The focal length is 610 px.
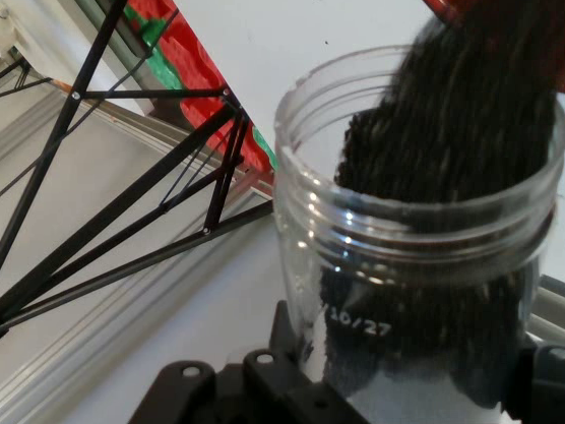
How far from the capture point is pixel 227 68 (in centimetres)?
65.7

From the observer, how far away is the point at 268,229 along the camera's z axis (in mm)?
1056

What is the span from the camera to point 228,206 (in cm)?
105.5

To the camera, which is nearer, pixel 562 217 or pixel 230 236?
pixel 562 217

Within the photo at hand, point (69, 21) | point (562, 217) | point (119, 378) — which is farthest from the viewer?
point (69, 21)

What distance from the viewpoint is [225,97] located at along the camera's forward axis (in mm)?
839

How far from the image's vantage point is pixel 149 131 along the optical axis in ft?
5.065

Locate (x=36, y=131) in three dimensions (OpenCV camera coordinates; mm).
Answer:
(-947, -309, 2370)

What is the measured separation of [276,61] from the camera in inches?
21.44

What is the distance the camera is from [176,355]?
3.018 feet

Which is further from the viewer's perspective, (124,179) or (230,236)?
(124,179)

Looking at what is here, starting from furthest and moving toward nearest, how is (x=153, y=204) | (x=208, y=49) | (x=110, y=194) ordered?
(x=110, y=194) → (x=153, y=204) → (x=208, y=49)

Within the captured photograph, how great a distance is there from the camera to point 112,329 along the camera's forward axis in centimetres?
99.1

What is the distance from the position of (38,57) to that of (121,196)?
1364mm

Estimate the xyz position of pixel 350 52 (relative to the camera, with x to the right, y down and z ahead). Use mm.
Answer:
(48, -113, 437)

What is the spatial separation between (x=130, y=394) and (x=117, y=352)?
0.100 meters

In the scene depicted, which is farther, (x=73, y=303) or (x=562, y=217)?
(x=73, y=303)

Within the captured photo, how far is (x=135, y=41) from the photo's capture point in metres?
1.044

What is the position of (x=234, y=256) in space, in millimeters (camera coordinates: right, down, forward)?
(-82, 77, 1044)

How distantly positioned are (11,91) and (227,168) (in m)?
2.469

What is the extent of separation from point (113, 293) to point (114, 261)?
15.2 centimetres

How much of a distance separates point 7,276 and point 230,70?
1.115m

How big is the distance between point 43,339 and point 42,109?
5.654 feet
